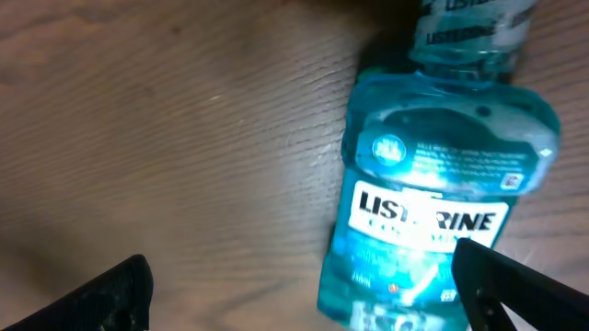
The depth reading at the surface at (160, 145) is 175 mm.
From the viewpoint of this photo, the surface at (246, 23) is 133 mm away.
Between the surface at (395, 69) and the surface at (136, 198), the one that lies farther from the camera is the surface at (136, 198).
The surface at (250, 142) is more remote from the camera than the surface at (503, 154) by 64 mm.
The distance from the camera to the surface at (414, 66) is 123 mm.
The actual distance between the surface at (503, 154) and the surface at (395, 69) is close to 55 mm.
